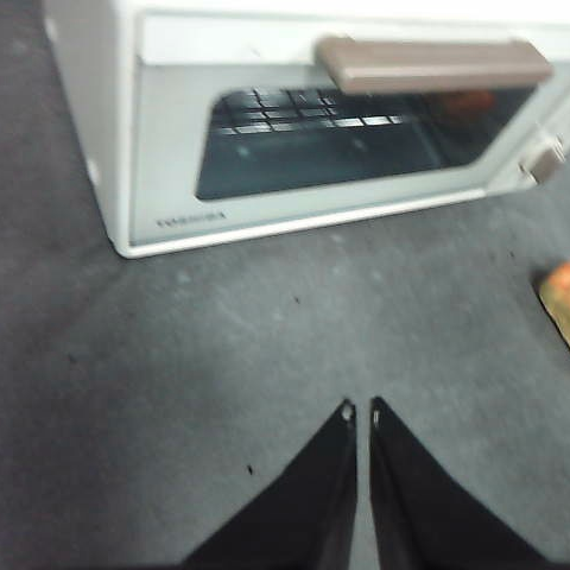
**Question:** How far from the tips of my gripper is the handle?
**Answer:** 17.7 cm

